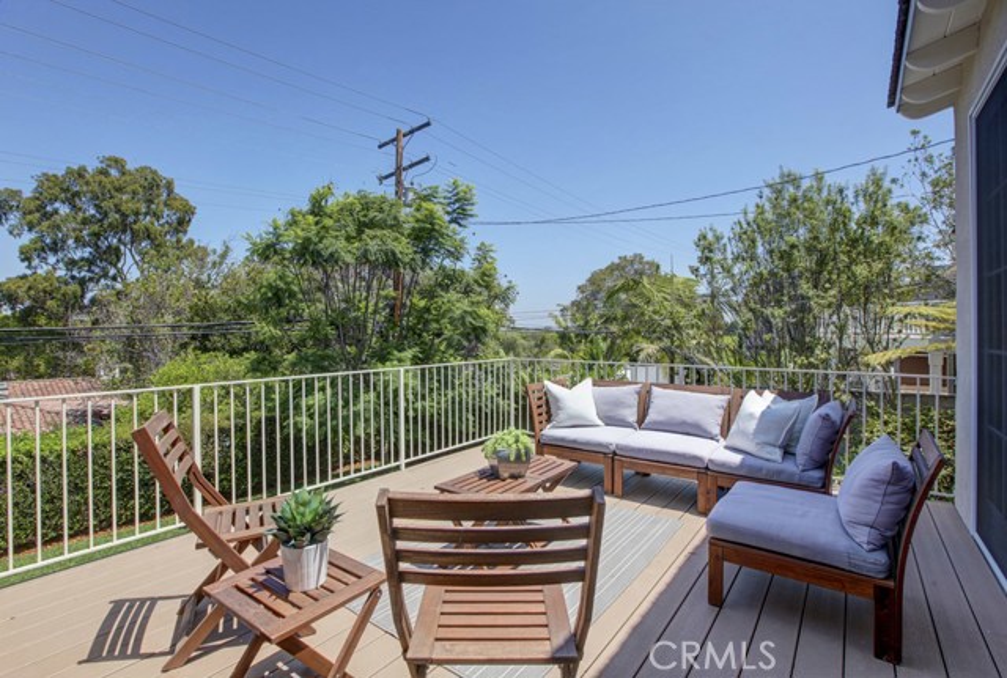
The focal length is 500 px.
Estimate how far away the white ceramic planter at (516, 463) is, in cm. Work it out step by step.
Edge pixels: (495, 459), (531, 459)
Real span ≈ 23.3 cm
Span in pixels = 531 − 495 = 36 px
Depth = focal length × real span / span in pixels = 500 × 23.3 / 36 = 323.6 cm
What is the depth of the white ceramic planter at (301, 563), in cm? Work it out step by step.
Edge pixels: (304, 546), (304, 592)
Real span ≈ 17.0 cm
Span in pixels = 592 − 546 = 46 px
Depth = focal length × real span / span in pixels = 500 × 17.0 / 46 = 184.8 cm
